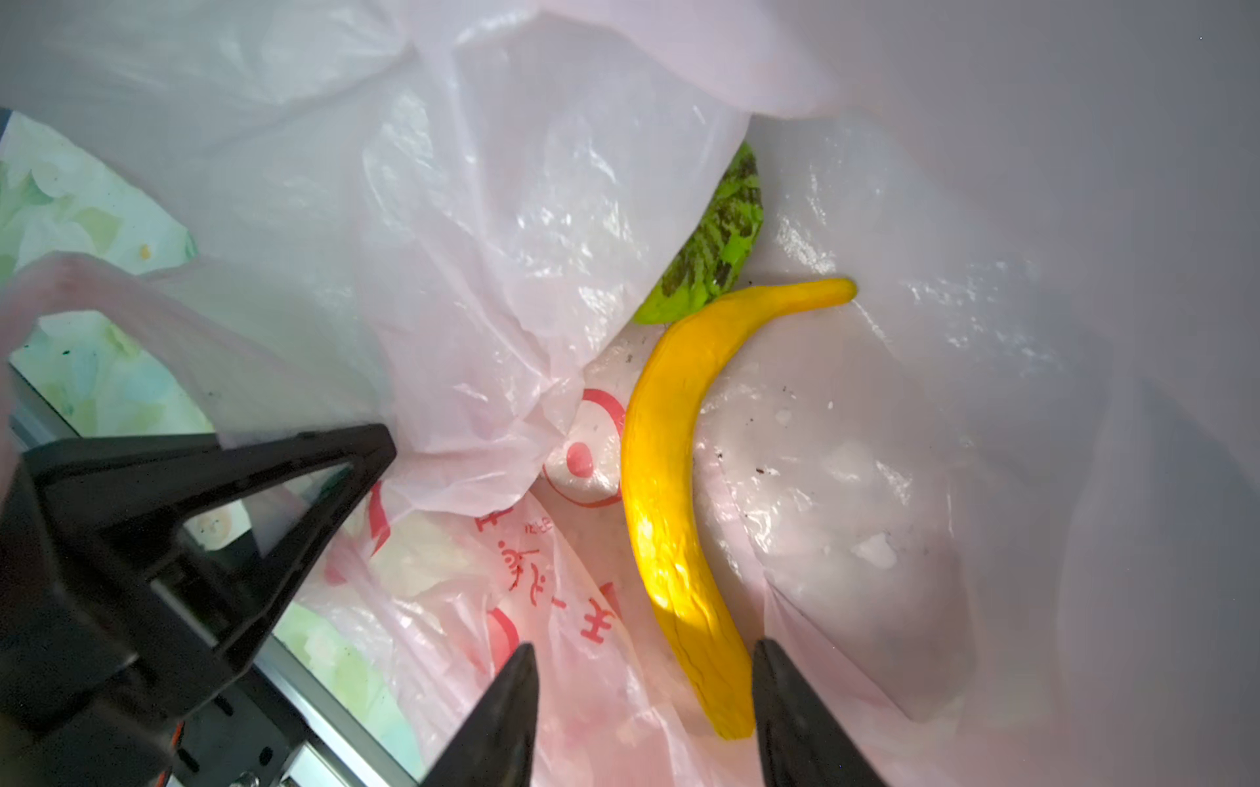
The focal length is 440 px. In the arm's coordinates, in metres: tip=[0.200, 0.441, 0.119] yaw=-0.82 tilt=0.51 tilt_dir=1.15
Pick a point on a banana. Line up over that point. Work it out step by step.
Banana: at (665, 491)
Going straight down, the gripper lands at: (677, 547)
Error right in the image ≈ -0.005 m
Error up in the image ≈ 0.021 m
Image right, in the arm's axes = (cos(yaw), sin(yaw)) = (cos(-0.82), sin(-0.82)) = (0.682, -0.731)
Image up, in the arm's axes = (-sin(yaw), cos(yaw)) = (0.731, 0.682)
Move = error right × image right + error up × image up = -0.005 × (0.682, -0.731) + 0.021 × (0.731, 0.682) = (0.012, 0.018) m
Goal = tip + move = (0.200, 0.441) + (0.012, 0.018) = (0.212, 0.459) m
Length of the move = √(0.012² + 0.018²) = 0.022 m
Lined up before the move (within 0.02 m)? 0.022 ≥ 0.02, so no
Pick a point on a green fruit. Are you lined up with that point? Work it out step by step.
Green fruit: at (723, 239)
Going straight down, the gripper lands at: (677, 547)
Error right in the image ≈ 0.018 m
Error up in the image ≈ 0.110 m
Image right, in the arm's axes = (cos(yaw), sin(yaw)) = (cos(-0.82), sin(-0.82)) = (0.682, -0.731)
Image up, in the arm's axes = (-sin(yaw), cos(yaw)) = (0.731, 0.682)
Move = error right × image right + error up × image up = 0.018 × (0.682, -0.731) + 0.110 × (0.731, 0.682) = (0.093, 0.062) m
Goal = tip + move = (0.200, 0.441) + (0.093, 0.062) = (0.293, 0.503) m
Length of the move = √(0.093² + 0.062²) = 0.112 m
Lined up (within 0.02 m)? 0.112 ≥ 0.02, so no
